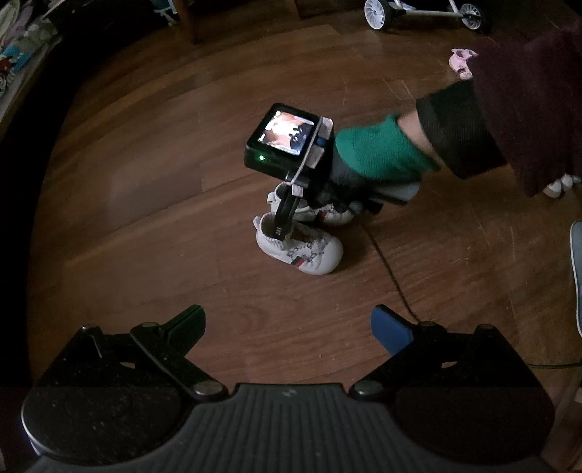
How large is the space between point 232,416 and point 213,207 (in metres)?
0.447

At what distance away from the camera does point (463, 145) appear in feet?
0.548

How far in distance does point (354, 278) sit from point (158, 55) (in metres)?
1.024

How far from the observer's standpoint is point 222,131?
1.766 ft

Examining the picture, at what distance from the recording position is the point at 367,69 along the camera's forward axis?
0.557 m

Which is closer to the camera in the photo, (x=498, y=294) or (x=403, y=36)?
(x=498, y=294)

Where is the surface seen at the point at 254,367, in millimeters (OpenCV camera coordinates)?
(-50, 182, 381)

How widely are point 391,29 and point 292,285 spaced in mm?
845

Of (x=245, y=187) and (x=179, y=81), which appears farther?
(x=179, y=81)

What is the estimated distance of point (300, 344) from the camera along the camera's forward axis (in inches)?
15.26

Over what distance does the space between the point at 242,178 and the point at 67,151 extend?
27.55 inches

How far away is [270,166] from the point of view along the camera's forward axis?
24.2 centimetres

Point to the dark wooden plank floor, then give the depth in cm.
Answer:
[153,189], 50.9 cm

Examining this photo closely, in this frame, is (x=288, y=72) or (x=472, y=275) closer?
(x=472, y=275)

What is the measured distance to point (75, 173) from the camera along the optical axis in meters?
0.596

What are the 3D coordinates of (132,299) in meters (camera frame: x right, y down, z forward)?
(-0.278, 0.097, 0.430)

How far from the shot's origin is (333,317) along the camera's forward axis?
1.298 ft

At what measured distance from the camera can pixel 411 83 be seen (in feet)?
1.728
